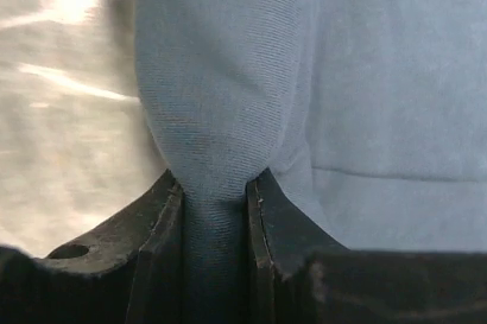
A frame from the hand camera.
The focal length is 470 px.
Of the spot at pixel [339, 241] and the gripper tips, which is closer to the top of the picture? The gripper tips
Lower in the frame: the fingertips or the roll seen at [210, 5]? The fingertips
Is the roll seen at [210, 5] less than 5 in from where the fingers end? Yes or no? Yes
